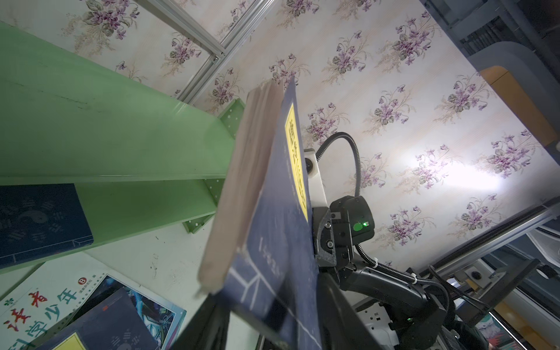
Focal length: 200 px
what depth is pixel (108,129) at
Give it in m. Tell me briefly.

The camera sees pixel (108,129) at a depth of 0.227m.

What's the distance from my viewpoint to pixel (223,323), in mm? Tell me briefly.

Along the camera's viewing axis, pixel (223,323) is 78mm out.

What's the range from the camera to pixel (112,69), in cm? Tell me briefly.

Pixel (112,69) is at a depth of 50.3cm.

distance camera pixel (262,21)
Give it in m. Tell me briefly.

From the viewpoint of this photo, pixel (262,21) is 0.681m away.

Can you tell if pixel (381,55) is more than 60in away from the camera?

no

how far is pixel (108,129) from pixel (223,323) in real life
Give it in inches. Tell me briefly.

The Euclidean distance from pixel (223,323) to pixel (108,129) measures 9.9in.

